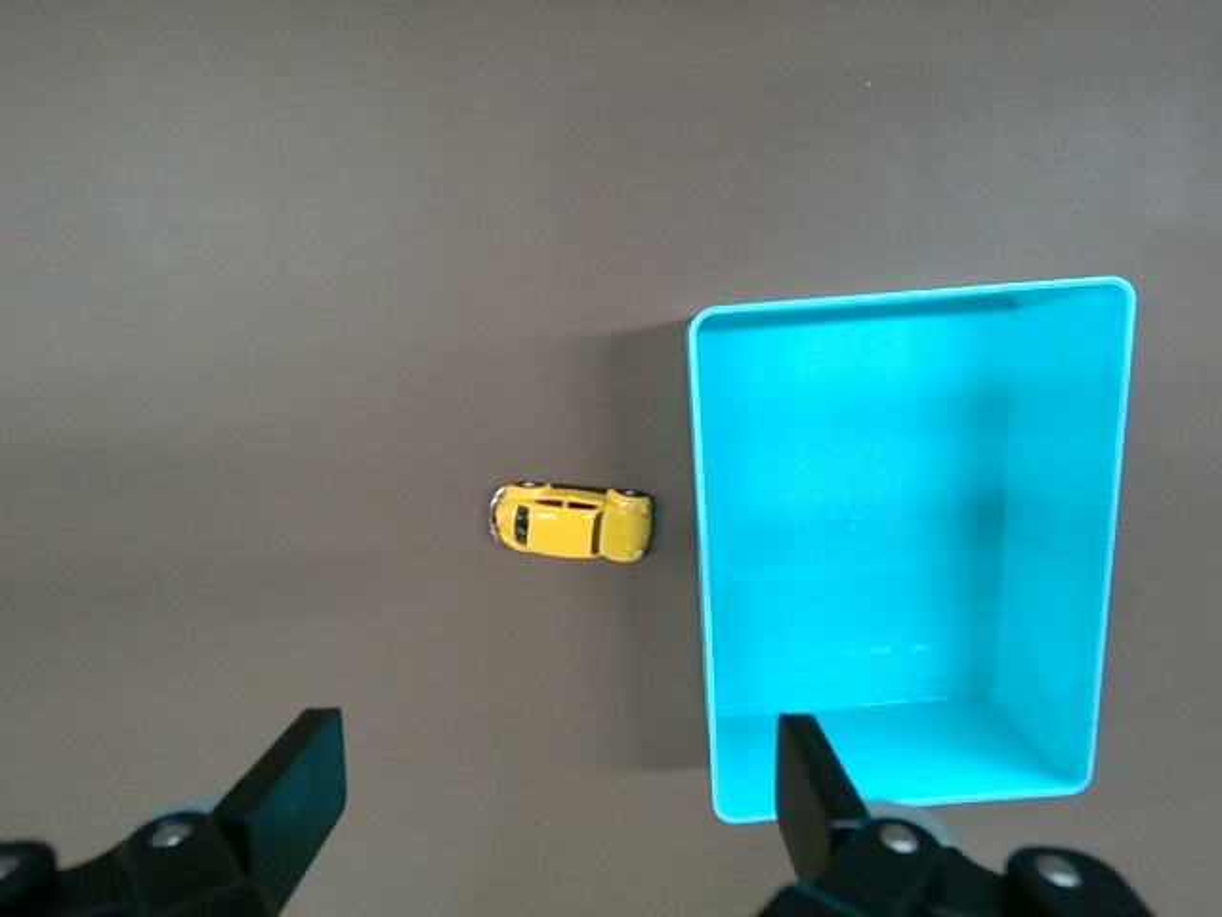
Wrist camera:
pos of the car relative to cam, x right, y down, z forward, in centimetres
-3.7, 3.8, 48.0
